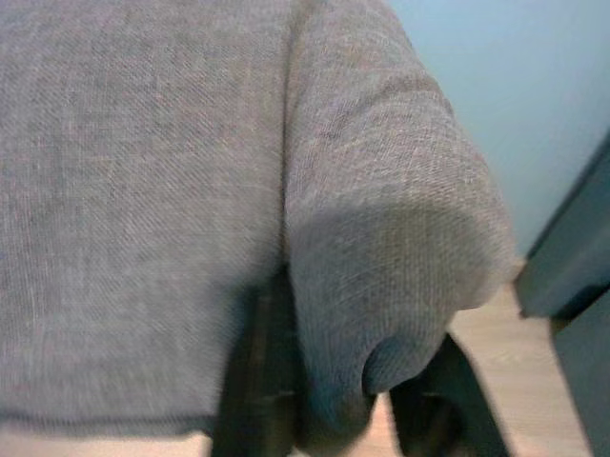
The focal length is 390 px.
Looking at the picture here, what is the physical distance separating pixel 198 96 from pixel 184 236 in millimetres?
39

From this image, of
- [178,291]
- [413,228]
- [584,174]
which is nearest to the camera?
[413,228]

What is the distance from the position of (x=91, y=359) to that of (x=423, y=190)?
0.08 metres

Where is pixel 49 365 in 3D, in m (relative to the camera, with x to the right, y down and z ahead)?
(-0.058, 0.032, 0.088)

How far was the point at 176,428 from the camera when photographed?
0.09 m

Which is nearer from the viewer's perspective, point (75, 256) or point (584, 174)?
point (75, 256)

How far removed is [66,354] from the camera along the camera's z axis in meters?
0.09

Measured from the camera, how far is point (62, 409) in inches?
3.52

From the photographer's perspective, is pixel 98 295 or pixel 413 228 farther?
pixel 98 295

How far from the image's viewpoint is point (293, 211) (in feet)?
0.28

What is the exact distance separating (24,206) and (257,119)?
2.37 inches

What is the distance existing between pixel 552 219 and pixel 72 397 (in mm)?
725

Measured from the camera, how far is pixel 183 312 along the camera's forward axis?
87 mm

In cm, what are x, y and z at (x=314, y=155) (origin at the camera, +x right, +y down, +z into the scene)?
(0.2, -1.6, 9.0)

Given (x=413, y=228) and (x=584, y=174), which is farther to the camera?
(x=584, y=174)

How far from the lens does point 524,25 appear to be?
407 mm

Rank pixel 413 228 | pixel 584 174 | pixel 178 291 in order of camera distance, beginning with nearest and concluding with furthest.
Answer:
1. pixel 413 228
2. pixel 178 291
3. pixel 584 174

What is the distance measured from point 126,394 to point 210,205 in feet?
0.15

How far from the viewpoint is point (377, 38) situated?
11.9 centimetres

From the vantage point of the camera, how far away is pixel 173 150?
3.70 inches

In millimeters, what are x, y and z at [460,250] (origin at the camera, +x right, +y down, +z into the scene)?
(27, 5, 66)

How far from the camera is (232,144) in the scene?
9.8cm

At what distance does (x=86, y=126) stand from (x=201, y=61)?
0.04 m
